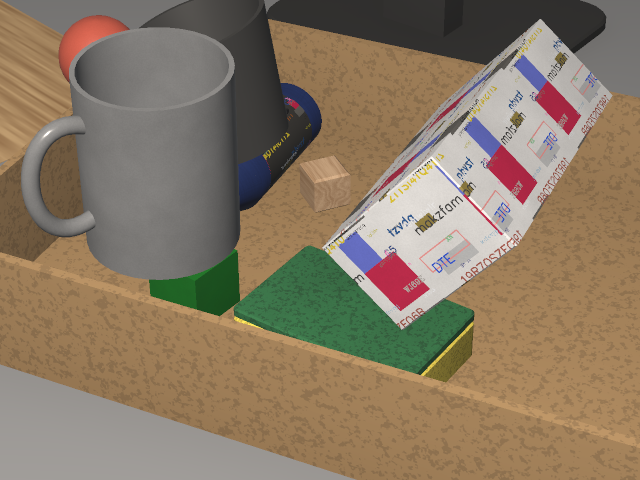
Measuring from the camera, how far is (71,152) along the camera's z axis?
3.034ft

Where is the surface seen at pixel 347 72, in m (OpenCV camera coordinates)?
(0.018, -0.110, 1.002)

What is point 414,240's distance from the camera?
2.539 ft

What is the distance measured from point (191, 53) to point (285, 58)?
17.9cm

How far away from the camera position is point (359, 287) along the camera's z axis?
2.753ft

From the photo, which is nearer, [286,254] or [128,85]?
[128,85]

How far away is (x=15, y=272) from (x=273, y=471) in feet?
0.56

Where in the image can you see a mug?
(149, 155)

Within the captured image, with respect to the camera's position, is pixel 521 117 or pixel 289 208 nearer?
pixel 521 117

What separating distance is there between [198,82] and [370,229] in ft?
0.47

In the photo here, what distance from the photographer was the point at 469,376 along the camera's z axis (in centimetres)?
82.5

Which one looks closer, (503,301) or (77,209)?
(503,301)

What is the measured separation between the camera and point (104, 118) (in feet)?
2.57

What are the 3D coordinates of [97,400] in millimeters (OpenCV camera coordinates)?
(-119, 86, 817)

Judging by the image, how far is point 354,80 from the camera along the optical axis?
3.290 ft

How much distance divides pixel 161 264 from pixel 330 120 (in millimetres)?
237

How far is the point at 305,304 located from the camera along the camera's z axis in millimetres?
827

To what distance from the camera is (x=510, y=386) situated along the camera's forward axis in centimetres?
81.8
